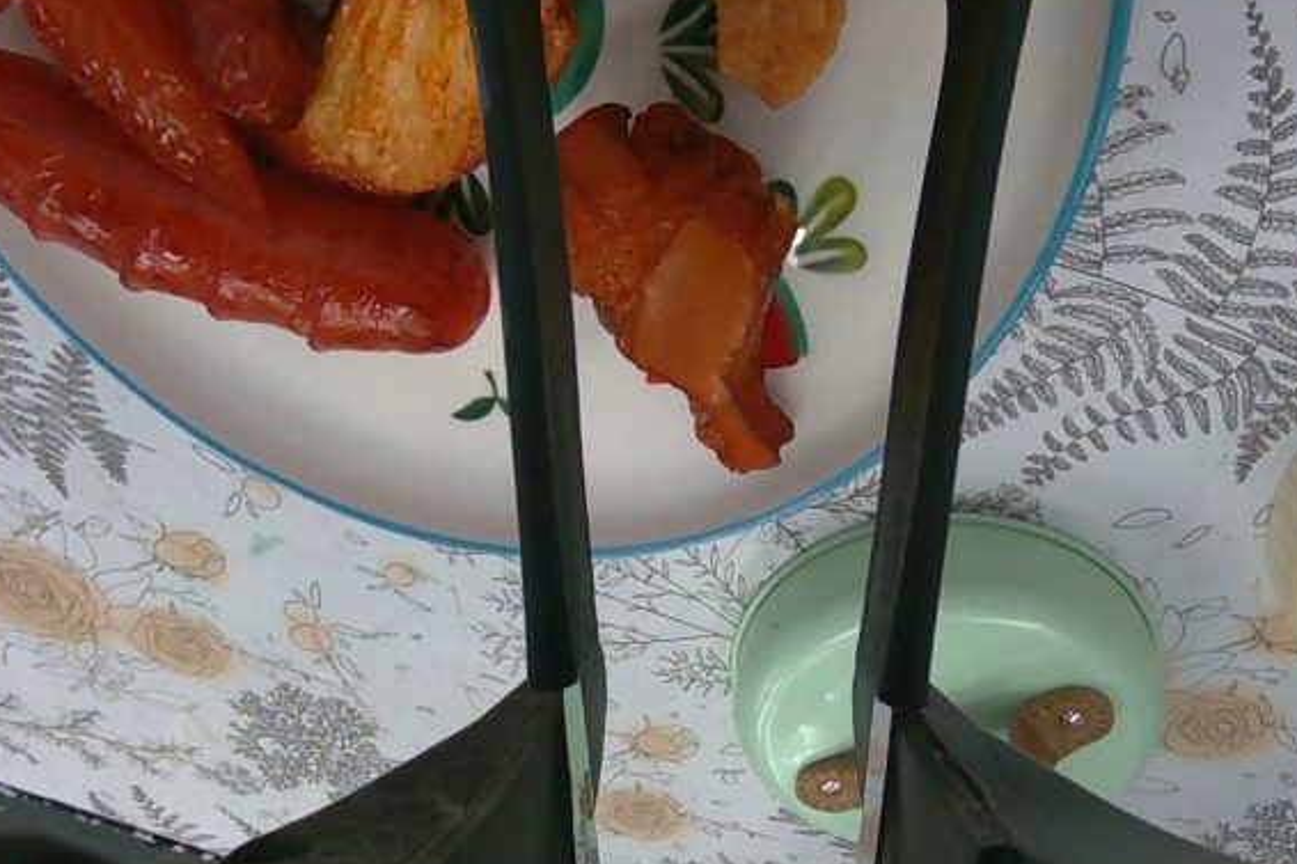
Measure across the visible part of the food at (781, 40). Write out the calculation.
Physical size ~ 2.0 cm
Opposite edges: (718, 40), (837, 40)
Size in the image = 837 - 718 = 119 px
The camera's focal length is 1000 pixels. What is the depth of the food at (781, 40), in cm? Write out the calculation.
Distance from the camera = focal length * physical size / size in the image = 1000 * 2.0 / 119 = 16.8 cm
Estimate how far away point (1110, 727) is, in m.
0.231
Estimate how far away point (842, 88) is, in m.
0.165
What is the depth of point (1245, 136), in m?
0.171
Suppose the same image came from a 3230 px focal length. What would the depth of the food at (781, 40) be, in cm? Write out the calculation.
Distance from the camera = focal length * physical size / size in the image = 3230 * 2.0 / 119 = 54.3 cm
